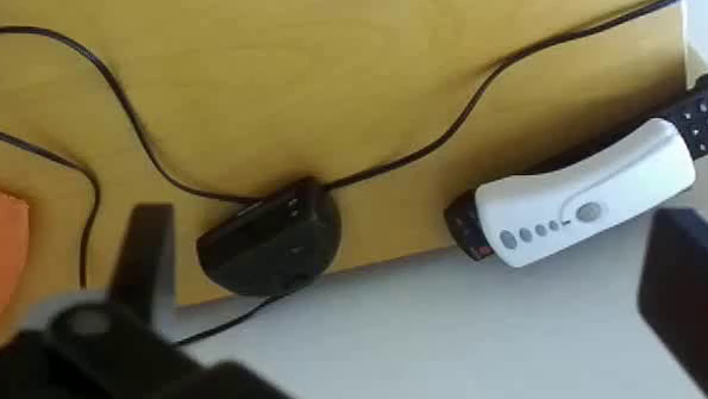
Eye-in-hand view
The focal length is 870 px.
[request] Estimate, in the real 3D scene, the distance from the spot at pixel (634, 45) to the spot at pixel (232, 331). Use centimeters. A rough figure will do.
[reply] about 35 cm
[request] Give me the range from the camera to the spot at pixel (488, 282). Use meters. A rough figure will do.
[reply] about 0.63 m
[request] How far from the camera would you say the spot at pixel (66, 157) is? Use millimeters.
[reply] about 579 mm
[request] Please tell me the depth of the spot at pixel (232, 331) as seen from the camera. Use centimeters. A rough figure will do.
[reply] about 66 cm
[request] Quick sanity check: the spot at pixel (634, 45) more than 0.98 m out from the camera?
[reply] nope
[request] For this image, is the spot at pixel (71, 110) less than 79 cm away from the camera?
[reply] yep
